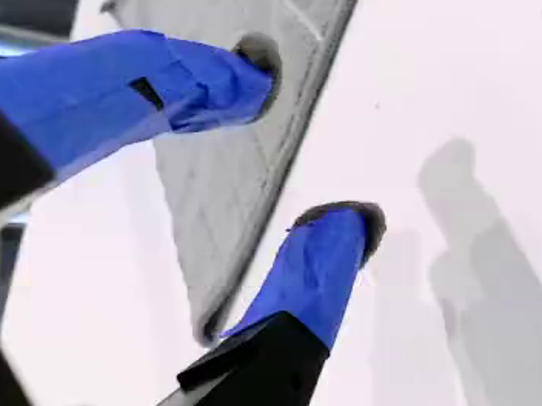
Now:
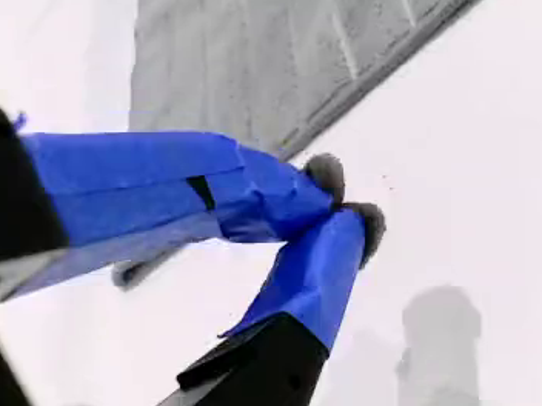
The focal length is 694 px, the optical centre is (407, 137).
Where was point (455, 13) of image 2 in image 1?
out of view
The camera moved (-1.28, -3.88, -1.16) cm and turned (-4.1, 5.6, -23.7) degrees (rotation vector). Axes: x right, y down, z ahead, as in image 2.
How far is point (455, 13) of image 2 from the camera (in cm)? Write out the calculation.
Match in image 1: out of view, so can't triangulate
Estimated depth ≈ 20.4 cm
